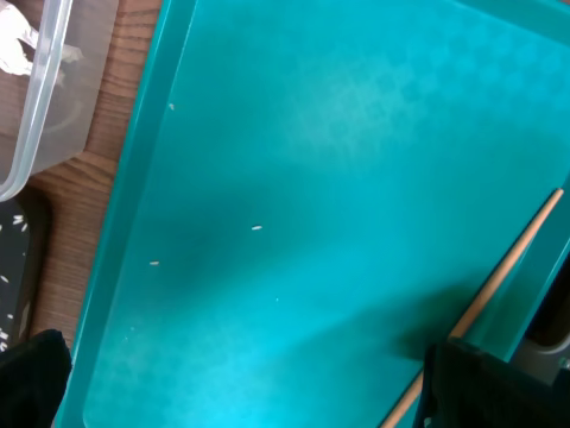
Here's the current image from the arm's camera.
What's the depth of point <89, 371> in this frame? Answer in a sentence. The camera depth at point <89, 371> is 10.8in.
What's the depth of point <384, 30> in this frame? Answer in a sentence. The camera depth at point <384, 30> is 9.6in.
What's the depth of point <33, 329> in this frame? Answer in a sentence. The camera depth at point <33, 329> is 10.4in.
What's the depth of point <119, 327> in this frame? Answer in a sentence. The camera depth at point <119, 327> is 10.6in.
